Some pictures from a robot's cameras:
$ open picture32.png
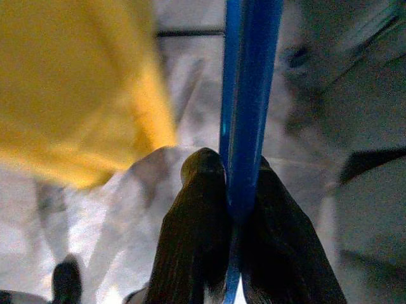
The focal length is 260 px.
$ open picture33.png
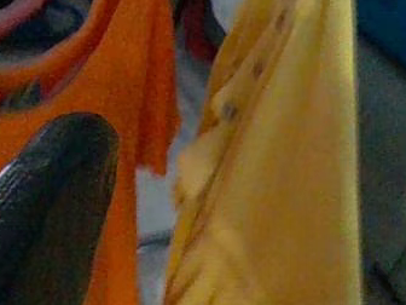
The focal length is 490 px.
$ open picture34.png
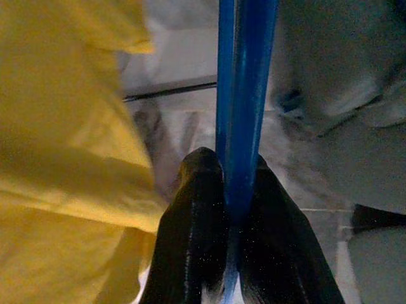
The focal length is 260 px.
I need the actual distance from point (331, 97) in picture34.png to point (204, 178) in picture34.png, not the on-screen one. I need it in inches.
about 17 in
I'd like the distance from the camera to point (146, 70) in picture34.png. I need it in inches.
about 34 in
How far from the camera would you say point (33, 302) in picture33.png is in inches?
about 3 in
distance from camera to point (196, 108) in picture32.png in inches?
about 31 in
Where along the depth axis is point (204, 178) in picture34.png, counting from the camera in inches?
about 3 in
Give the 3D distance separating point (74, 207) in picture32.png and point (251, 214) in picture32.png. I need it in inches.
about 30 in
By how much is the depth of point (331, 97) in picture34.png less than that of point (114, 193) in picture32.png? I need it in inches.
11 in
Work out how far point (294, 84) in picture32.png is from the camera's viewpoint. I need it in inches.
about 32 in
